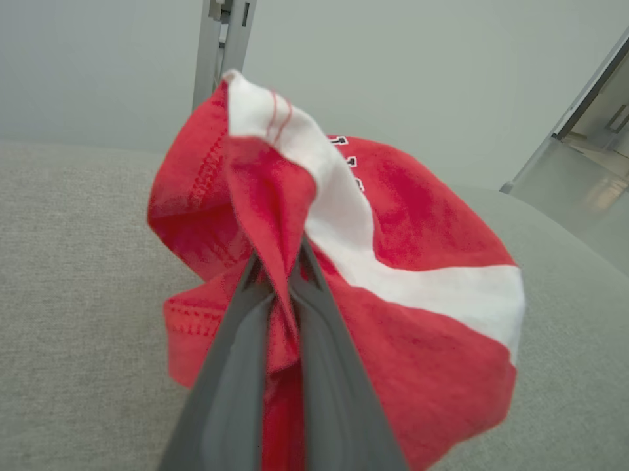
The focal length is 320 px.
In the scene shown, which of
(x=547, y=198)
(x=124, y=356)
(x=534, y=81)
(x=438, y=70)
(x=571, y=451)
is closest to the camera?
(x=124, y=356)

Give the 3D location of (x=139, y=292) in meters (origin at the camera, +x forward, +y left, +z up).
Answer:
(0.179, 0.103, -0.034)

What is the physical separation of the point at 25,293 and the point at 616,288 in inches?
23.77

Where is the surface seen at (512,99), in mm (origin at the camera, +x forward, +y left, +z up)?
(861, -503, 349)

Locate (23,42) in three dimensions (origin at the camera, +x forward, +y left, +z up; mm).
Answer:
(389, 419, 281)

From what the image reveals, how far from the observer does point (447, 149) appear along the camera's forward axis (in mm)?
893

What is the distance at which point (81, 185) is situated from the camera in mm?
232

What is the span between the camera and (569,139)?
11.670 ft

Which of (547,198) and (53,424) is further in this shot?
(547,198)

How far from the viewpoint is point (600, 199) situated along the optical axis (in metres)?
2.436

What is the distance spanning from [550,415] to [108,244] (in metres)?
0.314

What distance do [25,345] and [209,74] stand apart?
1.719 ft

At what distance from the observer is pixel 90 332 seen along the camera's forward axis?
0.152m

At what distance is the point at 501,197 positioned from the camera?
1.879ft

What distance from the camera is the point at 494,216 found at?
471mm

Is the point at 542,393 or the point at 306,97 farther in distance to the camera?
the point at 306,97

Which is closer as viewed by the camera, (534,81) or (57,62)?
(57,62)

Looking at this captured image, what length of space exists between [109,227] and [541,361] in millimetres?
335

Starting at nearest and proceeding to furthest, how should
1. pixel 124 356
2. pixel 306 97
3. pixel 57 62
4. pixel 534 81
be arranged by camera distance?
pixel 124 356, pixel 57 62, pixel 306 97, pixel 534 81

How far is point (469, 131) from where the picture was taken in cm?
88.1

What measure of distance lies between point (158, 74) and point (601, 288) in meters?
0.690

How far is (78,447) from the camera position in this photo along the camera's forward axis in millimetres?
119

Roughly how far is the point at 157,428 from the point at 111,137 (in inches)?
22.00
